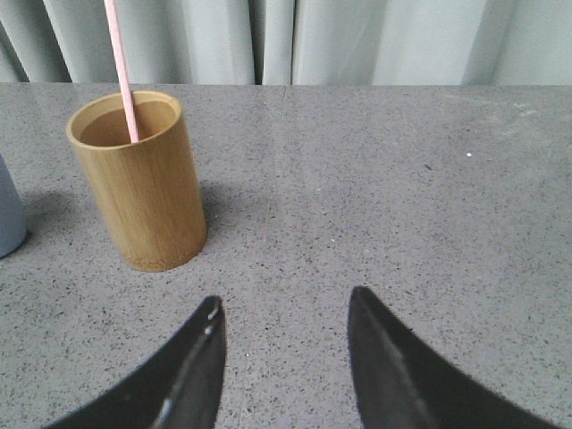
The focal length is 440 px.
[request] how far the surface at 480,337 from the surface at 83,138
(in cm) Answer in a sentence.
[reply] The estimated distance from the surface at 83,138 to the surface at 480,337 is 32.2 cm.
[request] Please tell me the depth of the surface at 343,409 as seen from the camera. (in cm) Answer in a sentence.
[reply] In this image, the depth of the surface at 343,409 is roughly 28.8 cm.
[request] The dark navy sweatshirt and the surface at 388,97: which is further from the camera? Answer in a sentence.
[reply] No dark navy sweatshirt in view, so I can't say.
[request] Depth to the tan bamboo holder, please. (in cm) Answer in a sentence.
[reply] The camera sees the tan bamboo holder at a depth of 30.7 cm.
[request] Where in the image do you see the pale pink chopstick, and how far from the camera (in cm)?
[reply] 121,71, 33.9 cm
